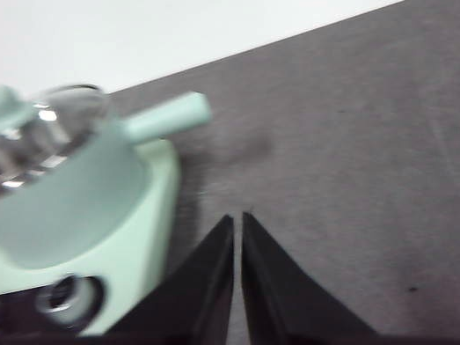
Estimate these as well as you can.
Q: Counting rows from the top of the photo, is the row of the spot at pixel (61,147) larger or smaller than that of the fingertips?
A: smaller
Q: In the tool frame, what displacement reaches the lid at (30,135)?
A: left 17.4 centimetres, then down 5.2 centimetres, then forward 20.8 centimetres
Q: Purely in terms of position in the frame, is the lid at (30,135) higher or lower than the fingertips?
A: higher
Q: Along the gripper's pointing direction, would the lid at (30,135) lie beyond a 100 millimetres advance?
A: yes
